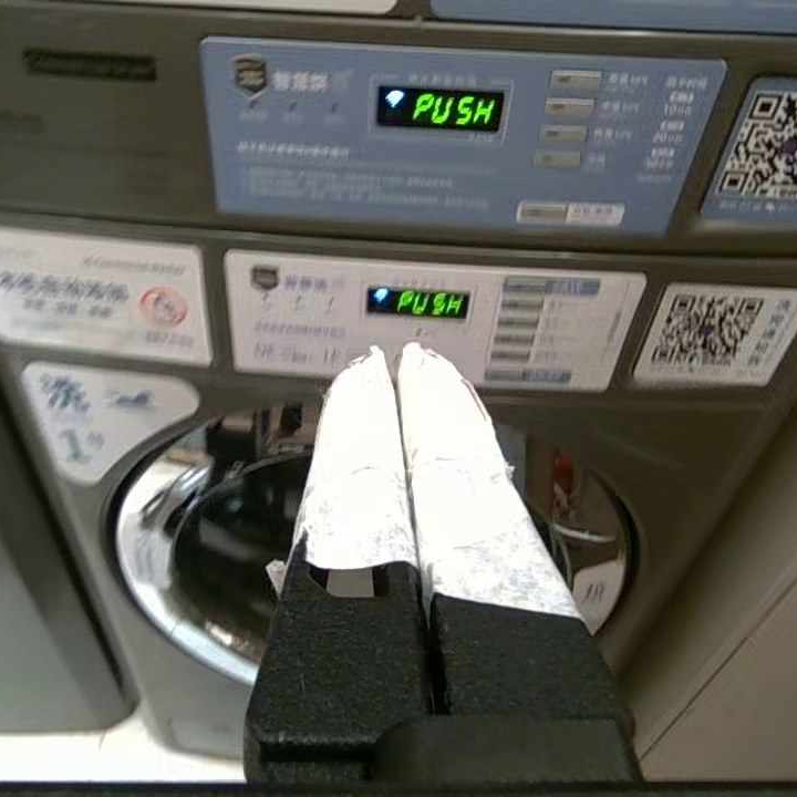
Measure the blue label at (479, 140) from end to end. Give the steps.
Actual span: about 27.9 cm
Edges: (209, 128), (694, 150)
Span in pixels = sqrt((694 - 209)^2 + (150 - 128)^2) = 485 px
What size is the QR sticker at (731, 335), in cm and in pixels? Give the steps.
Actual span: about 10.5 cm
Edges: (649, 333), (794, 338)
Span in pixels = sqrt((794 - 649)^2 + (338 - 333)^2) = 145 px
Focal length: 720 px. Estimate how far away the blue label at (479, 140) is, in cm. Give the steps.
Depth = focal length * actual span / span in pixels = 720 * 27.9 / 485 = 41.4 cm
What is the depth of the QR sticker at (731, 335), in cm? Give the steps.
Depth = focal length * actual span / span in pixels = 720 * 10.5 / 145 = 52.1 cm
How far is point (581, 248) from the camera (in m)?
0.457
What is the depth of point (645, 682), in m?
0.946
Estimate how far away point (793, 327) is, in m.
0.501
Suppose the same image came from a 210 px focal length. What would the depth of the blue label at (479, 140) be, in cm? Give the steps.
Depth = focal length * actual span / span in pixels = 210 * 27.9 / 485 = 12.1 cm
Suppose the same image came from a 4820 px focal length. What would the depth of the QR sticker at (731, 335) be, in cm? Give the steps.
Depth = focal length * actual span / span in pixels = 4820 * 10.5 / 145 = 349.0 cm
